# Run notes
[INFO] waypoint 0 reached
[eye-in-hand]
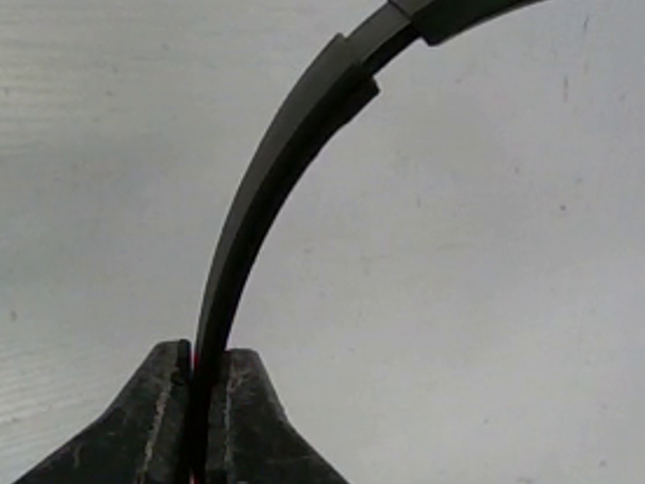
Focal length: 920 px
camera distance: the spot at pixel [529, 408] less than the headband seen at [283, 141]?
no
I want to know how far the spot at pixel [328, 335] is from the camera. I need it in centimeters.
43.1 cm
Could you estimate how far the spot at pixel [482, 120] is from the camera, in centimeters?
49.9 cm
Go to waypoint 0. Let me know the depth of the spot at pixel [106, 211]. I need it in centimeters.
34.6 cm
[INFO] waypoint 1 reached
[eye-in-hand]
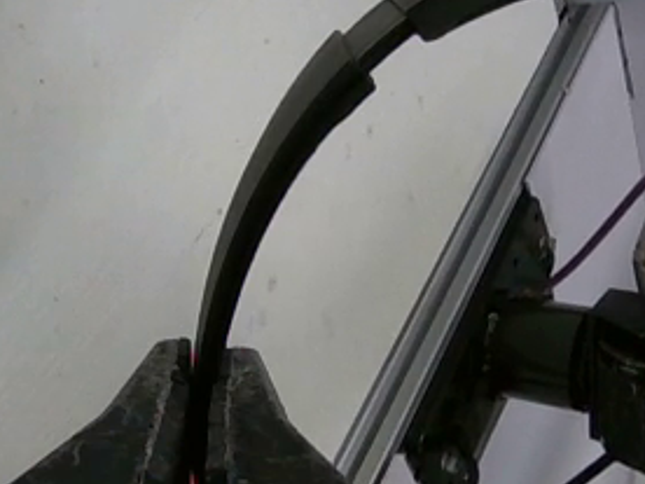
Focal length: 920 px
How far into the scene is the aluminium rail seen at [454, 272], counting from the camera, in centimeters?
53.5 cm
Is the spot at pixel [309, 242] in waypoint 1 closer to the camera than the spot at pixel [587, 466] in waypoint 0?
yes
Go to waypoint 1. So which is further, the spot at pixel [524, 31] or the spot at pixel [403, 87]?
the spot at pixel [524, 31]
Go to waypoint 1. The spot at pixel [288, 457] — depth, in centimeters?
9.6 cm
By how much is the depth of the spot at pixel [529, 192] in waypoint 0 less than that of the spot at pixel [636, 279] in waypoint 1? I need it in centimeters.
33.1 cm
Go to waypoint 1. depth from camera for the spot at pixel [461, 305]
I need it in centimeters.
52.9 cm
